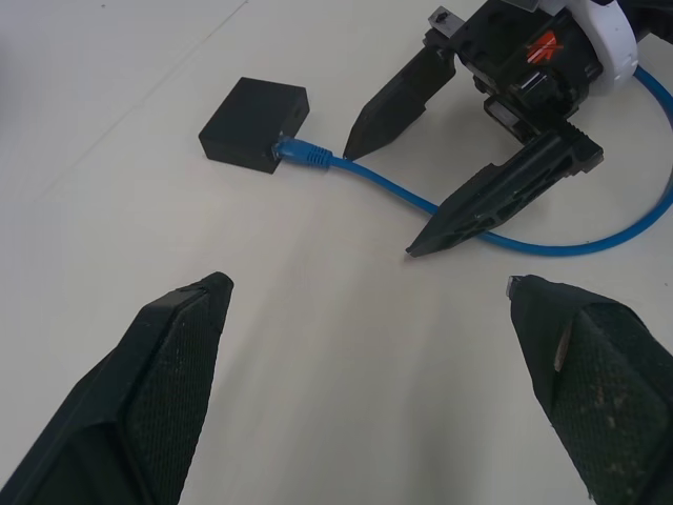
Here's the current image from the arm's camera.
How far off is the box at <255, 138> from whoever took this picture? I need it in cm. Roughly is fine.
=> 22 cm
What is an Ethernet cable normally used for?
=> It is used to connect devices to a wired network.
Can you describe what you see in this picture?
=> A robot gripper with black fingers is near a blue cable plugged into a small black box on a white surface, with my own gripper's dark fingers at the bottom.
Give the 3D distance separating pixel <343, 372> and the box at <255, 138>. I need it in cm. Roughly is fine.
=> 13 cm
I want to know how far pixel <538, 219> is from the camera. I need it in cm. Roughly is fine.
=> 20 cm
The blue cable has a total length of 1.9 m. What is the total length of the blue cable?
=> 1.9 m
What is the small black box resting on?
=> A white surface
